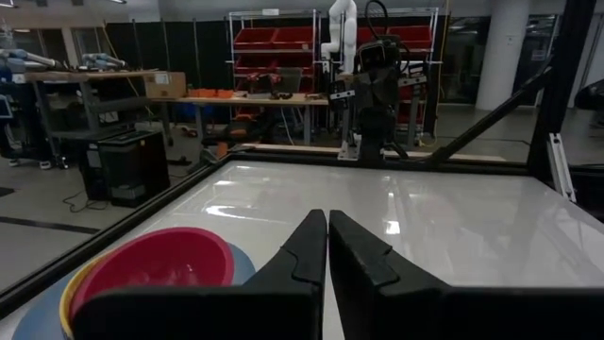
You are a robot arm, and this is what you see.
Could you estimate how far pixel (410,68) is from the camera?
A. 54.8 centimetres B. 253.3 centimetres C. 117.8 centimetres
A. 54.8 centimetres
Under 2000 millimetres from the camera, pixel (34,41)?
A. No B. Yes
A. No
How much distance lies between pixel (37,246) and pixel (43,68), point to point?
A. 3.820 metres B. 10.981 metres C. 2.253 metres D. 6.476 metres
C. 2.253 metres
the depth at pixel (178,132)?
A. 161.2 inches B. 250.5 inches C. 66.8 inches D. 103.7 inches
A. 161.2 inches
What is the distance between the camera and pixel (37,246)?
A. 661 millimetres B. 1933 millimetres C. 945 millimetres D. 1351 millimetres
B. 1933 millimetres
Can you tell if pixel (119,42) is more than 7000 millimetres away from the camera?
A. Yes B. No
B. No
